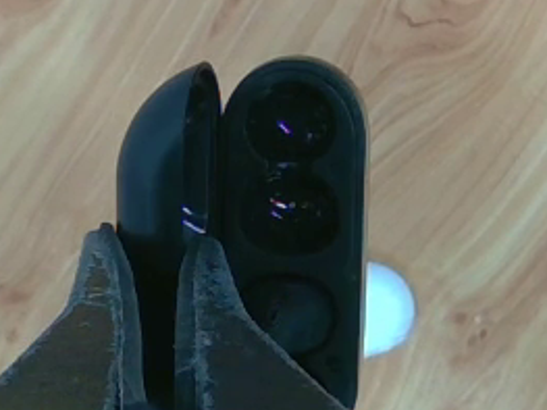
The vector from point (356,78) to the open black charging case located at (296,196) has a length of 27 centimetres.
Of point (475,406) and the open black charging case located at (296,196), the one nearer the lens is the open black charging case located at (296,196).
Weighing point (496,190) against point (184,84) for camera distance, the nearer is point (184,84).
